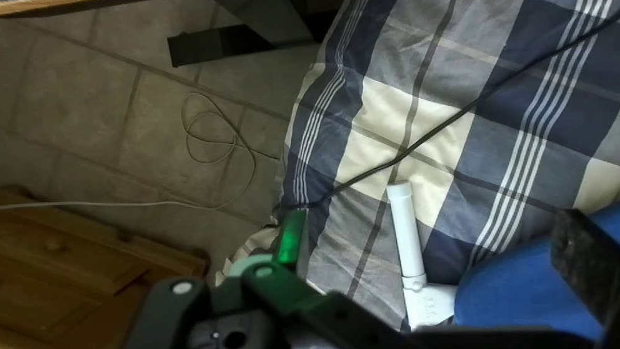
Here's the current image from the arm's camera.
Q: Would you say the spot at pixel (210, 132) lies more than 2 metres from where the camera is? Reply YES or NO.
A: NO
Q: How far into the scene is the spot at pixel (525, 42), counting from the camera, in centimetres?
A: About 52.3 centimetres.
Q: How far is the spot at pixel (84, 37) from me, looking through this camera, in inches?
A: About 52.3 inches.
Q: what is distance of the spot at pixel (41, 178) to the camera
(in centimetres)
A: 139.4 centimetres or so.
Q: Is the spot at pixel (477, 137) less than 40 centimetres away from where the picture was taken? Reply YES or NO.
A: NO
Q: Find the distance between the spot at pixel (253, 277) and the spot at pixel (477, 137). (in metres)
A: Close to 0.495 metres.
